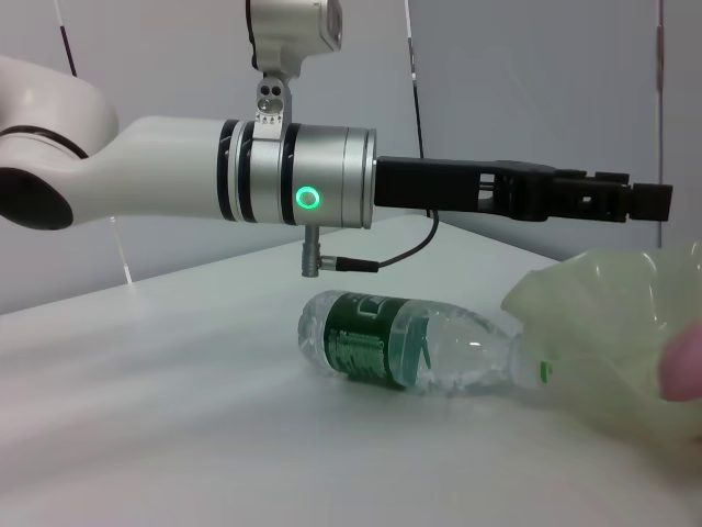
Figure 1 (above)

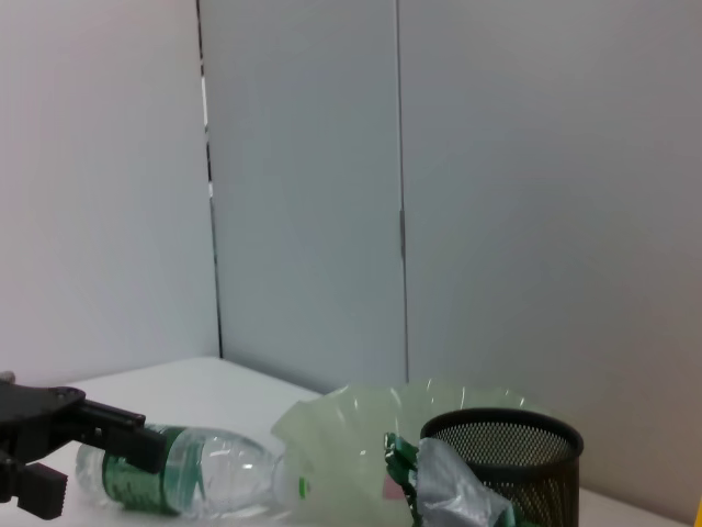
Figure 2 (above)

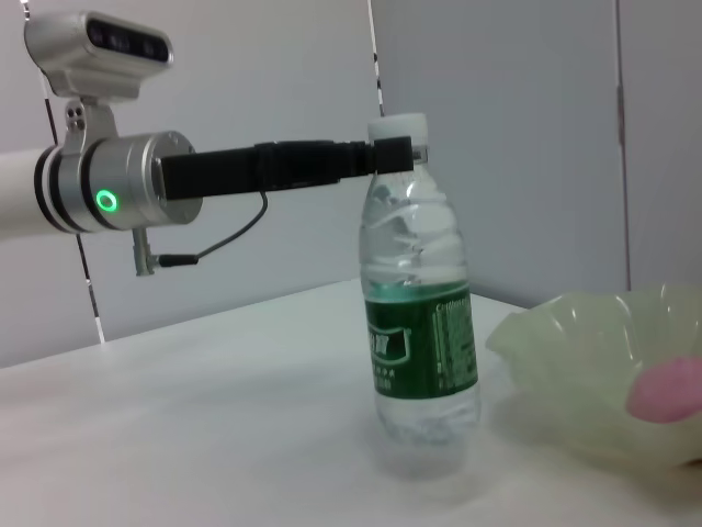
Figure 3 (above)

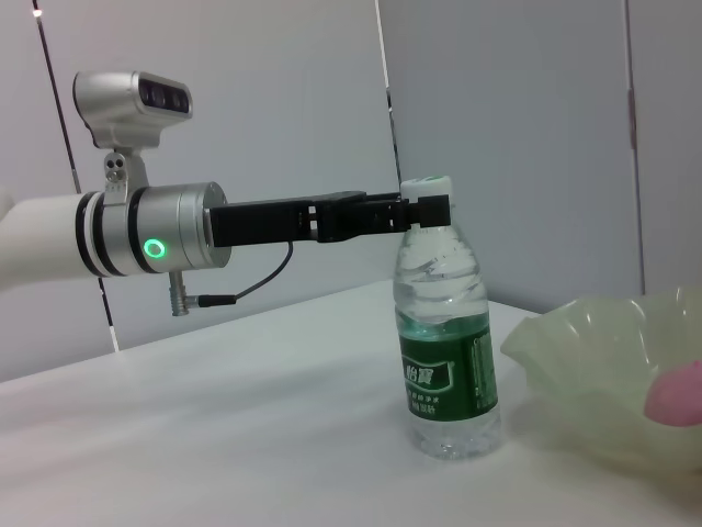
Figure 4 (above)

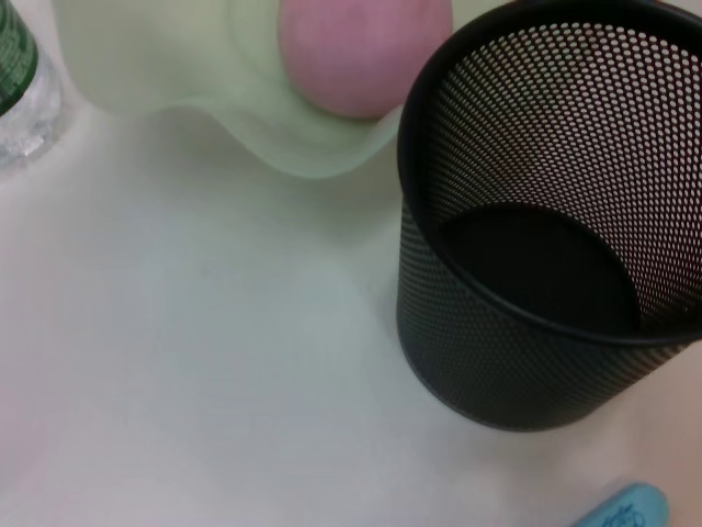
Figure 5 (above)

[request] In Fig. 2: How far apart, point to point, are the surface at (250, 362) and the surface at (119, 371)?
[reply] ~0.174 meters
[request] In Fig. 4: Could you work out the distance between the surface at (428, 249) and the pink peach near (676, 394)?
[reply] ~0.164 meters
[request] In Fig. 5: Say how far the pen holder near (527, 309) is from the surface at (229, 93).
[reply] ~0.187 meters
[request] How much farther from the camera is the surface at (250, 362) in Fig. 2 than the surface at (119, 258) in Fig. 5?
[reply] 0.665 meters
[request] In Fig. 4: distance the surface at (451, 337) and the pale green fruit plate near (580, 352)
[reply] ~0.139 meters
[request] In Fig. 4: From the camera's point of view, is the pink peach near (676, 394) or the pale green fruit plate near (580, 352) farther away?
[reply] the pale green fruit plate
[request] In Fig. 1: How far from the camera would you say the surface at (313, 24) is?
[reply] ~0.339 meters
